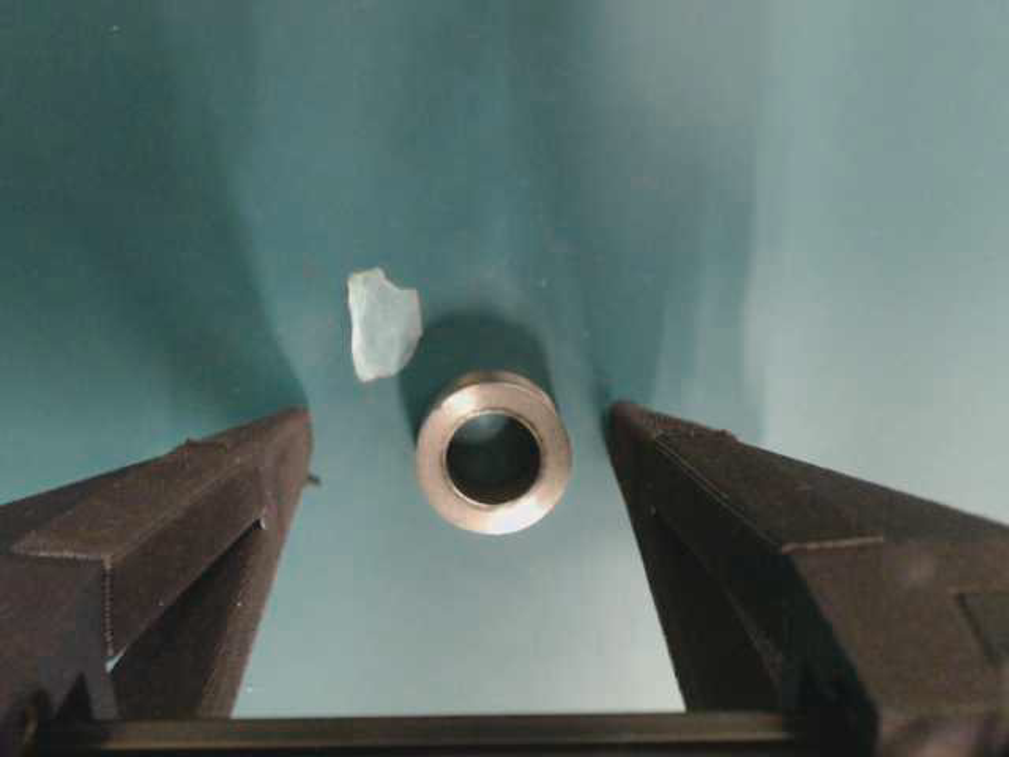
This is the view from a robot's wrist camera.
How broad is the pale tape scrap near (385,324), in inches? approx. 0.4 inches
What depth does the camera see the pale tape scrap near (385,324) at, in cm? approx. 14.4 centimetres
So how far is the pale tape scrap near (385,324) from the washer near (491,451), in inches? approx. 1.0 inches
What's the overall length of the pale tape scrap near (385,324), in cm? approx. 1.6 centimetres
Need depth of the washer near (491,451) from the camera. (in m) approx. 0.151 metres
